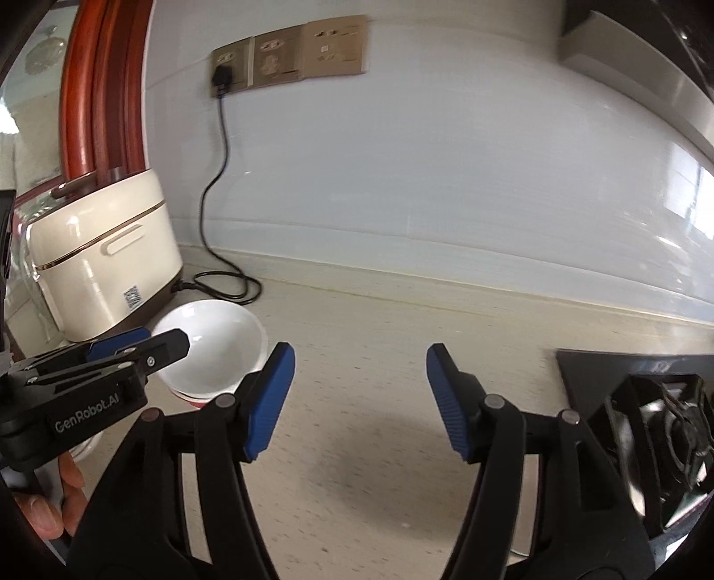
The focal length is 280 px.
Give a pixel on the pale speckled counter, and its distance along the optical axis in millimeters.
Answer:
[379, 468], 190 millimeters

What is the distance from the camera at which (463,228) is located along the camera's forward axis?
0.333 meters

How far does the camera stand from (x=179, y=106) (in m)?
0.325

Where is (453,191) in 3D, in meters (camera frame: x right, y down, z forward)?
(0.115, -0.112, 0.313)

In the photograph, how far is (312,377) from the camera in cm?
27.4

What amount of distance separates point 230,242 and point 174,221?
15.8cm

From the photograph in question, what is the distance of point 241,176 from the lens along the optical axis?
1.213 ft

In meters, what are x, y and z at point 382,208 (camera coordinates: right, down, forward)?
(0.029, -0.096, 0.348)

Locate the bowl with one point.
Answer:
[219, 352]

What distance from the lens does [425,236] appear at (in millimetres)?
352

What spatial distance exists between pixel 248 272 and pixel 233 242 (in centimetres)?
5.9

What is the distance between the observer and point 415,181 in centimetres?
32.0

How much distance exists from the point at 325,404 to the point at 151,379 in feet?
0.701

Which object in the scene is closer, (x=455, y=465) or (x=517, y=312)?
(x=455, y=465)

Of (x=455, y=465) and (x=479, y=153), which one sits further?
(x=479, y=153)

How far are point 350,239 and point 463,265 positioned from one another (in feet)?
0.522

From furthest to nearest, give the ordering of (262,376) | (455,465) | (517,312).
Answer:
(517,312)
(455,465)
(262,376)

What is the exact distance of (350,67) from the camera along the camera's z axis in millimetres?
259

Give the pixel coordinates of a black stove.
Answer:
[660, 424]

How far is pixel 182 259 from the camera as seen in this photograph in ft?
1.561
